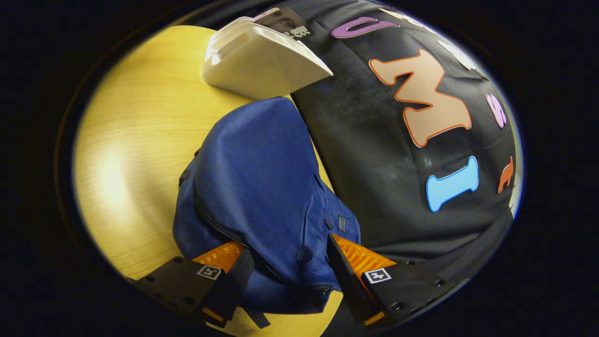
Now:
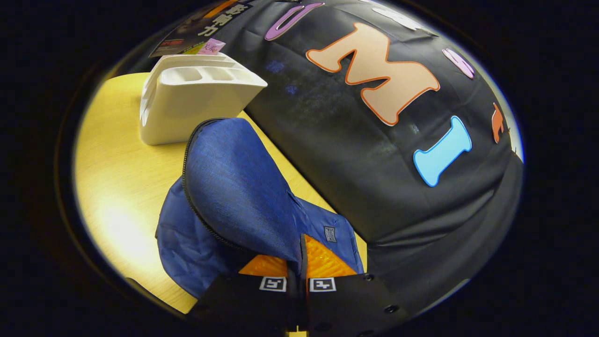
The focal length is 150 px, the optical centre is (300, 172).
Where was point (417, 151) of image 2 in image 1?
[432, 177]
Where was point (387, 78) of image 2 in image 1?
[430, 105]
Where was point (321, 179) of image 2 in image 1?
[341, 175]
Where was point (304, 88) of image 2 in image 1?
[356, 89]
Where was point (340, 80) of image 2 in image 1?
[390, 93]
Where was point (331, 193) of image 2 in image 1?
[343, 189]
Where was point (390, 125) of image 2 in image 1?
[418, 146]
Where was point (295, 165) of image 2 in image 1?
[321, 155]
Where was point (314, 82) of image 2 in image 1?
[366, 87]
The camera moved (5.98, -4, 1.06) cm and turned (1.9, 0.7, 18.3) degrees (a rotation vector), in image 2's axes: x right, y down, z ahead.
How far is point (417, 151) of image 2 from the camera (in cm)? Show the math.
Match in image 1: (432, 177)
Lens distortion: too large to triangulate
Estimated depth: about 35.4 cm
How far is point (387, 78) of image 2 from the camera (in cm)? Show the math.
Match in image 1: (430, 105)
Lens distortion: too large to triangulate
Estimated depth: about 28.7 cm
